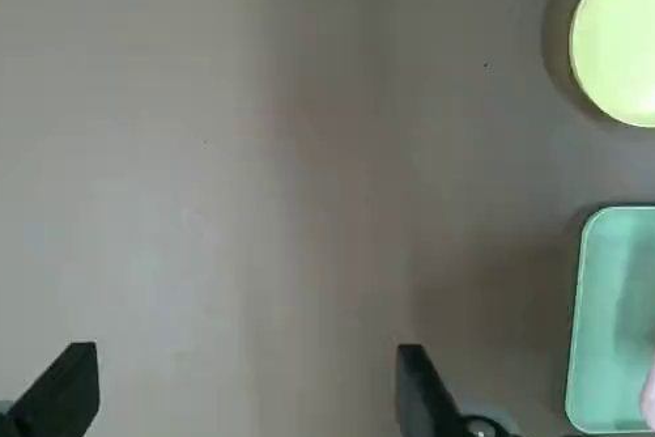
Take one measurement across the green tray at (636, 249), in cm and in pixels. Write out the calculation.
Actual size: about 26.6 cm
Edge pixels: (618, 432), (641, 207)
Size in the image = sqrt((641 - 618)^2 + (432 - 207)^2) = 226 px
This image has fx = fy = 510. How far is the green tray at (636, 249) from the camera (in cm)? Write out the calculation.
Depth = focal length * actual size / size in the image = 510 * 26.6 / 226 = 60.0 cm
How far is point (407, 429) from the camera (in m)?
0.126
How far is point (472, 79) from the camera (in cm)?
52.6
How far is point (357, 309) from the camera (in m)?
0.555
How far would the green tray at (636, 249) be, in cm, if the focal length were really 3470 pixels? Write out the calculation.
Depth = focal length * actual size / size in the image = 3470 * 26.6 / 226 = 408.4 cm
